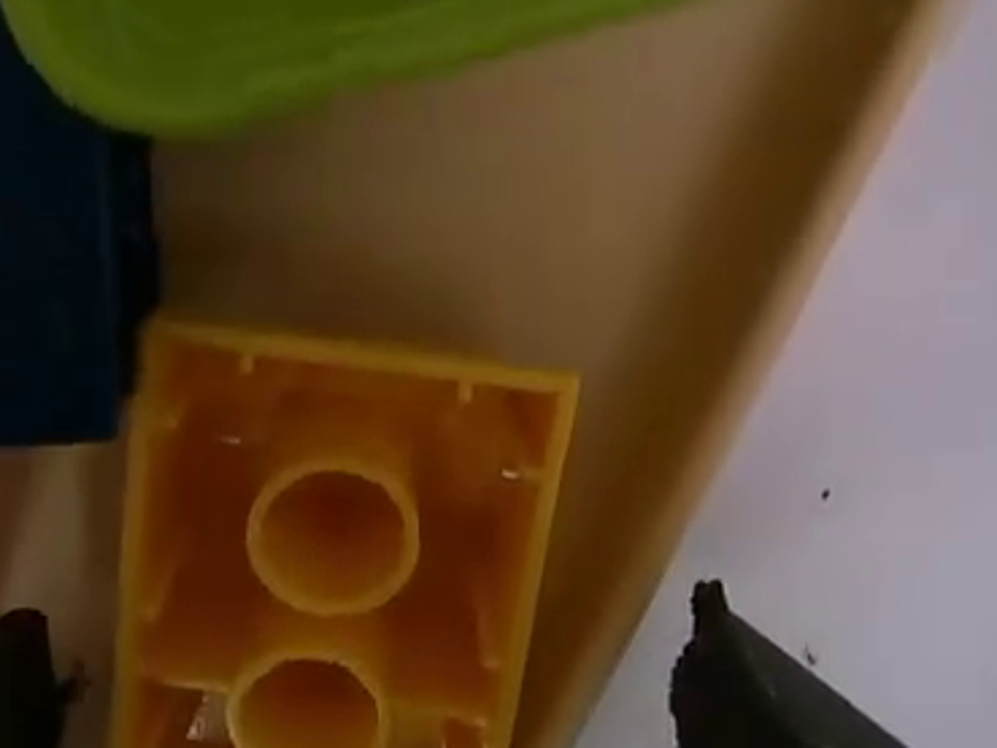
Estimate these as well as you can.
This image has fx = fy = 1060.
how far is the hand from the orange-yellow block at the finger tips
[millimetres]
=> 21
